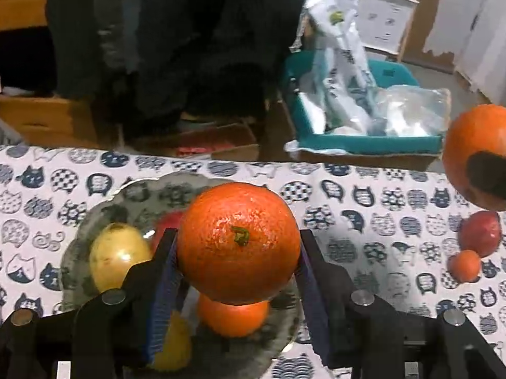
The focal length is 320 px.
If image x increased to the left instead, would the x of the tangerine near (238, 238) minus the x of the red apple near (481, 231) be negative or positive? Positive.
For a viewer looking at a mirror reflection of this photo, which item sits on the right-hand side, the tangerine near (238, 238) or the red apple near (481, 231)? The tangerine.
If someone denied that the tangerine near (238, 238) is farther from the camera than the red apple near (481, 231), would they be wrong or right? Right.
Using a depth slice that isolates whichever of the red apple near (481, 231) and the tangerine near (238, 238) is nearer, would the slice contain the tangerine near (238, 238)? Yes.
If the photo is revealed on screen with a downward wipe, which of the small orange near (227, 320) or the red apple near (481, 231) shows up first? The red apple.
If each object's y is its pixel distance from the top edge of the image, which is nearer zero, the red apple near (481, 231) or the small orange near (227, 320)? The red apple.
